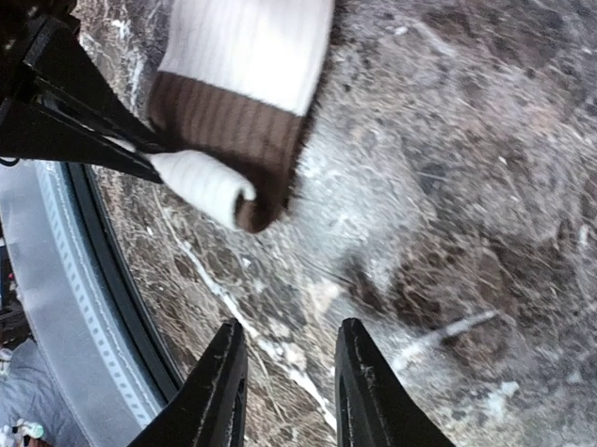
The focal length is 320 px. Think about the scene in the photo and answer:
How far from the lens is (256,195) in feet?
0.379

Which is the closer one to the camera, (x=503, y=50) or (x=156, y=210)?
(x=503, y=50)

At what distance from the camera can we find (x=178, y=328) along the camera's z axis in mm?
172

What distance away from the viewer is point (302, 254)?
0.394ft

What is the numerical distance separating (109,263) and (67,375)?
13.02 inches

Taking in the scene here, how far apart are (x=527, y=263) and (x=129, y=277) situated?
8.38 inches

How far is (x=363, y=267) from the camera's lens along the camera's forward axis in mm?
109

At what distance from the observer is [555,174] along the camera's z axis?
0.238 ft

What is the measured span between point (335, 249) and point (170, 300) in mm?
108

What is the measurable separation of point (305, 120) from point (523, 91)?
0.073 meters

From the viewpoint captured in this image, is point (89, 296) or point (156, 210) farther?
point (89, 296)

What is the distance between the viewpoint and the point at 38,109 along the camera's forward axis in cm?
7.6

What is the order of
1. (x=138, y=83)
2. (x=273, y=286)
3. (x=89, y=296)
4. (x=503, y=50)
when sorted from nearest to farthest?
1. (x=503, y=50)
2. (x=273, y=286)
3. (x=138, y=83)
4. (x=89, y=296)

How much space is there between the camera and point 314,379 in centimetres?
12.8

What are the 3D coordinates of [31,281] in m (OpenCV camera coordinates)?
(-0.399, 0.088, 0.363)

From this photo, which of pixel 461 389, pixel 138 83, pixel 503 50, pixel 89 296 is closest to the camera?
pixel 503 50

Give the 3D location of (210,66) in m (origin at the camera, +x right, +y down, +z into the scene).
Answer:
(-0.037, -0.066, 0.121)

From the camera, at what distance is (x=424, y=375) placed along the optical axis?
10.3 cm

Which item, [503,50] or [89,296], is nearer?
[503,50]

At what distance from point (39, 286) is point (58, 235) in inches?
6.70

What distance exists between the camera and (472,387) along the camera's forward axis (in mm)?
94

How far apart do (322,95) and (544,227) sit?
8.4 cm

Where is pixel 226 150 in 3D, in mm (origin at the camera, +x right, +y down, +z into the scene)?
(-28, -29, 122)
